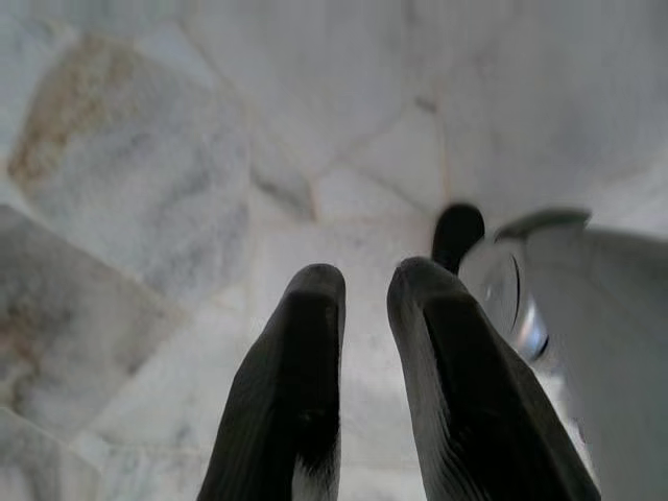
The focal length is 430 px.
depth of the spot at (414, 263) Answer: about 0.095m
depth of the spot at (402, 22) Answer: about 0.613m
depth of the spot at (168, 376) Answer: about 0.710m
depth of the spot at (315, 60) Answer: about 0.630m
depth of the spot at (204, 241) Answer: about 0.679m
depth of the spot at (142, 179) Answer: about 0.680m
